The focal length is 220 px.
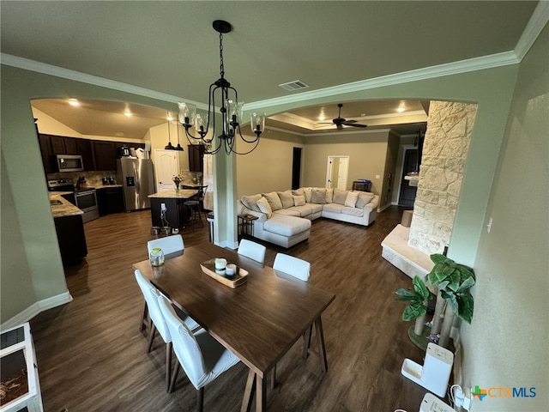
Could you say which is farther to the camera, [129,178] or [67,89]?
[129,178]

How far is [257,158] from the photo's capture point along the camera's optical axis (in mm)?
7137

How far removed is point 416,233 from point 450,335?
172 cm

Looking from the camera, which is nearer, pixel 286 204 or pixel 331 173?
pixel 286 204

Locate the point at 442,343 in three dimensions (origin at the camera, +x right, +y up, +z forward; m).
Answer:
(1.54, -1.27, 1.99)

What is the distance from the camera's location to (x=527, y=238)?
42.8 inches

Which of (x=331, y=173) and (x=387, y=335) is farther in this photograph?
(x=331, y=173)

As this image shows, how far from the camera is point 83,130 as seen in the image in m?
6.16

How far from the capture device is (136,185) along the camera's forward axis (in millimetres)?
6957

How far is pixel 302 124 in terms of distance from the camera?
275 inches

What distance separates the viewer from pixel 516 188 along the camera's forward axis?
1.35m

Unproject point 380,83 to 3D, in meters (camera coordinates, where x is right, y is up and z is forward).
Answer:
(1.22, 1.40, 2.48)

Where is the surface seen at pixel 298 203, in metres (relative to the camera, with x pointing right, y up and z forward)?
(0.72, 0.06, 6.38)

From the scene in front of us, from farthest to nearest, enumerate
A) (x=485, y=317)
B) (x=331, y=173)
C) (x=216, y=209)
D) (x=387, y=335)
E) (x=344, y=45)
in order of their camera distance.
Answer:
(x=331, y=173) → (x=216, y=209) → (x=387, y=335) → (x=344, y=45) → (x=485, y=317)

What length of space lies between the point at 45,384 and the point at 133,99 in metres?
3.10

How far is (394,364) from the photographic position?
1.91 metres

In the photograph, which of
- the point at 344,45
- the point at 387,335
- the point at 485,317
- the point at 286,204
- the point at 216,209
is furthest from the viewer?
the point at 286,204

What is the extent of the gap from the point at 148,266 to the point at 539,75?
10.4ft

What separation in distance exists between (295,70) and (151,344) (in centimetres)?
305

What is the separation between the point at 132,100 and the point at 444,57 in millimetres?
3584

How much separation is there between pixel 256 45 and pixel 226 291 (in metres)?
2.04

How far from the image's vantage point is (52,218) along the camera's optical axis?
8.24 ft

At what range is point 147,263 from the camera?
2090 mm
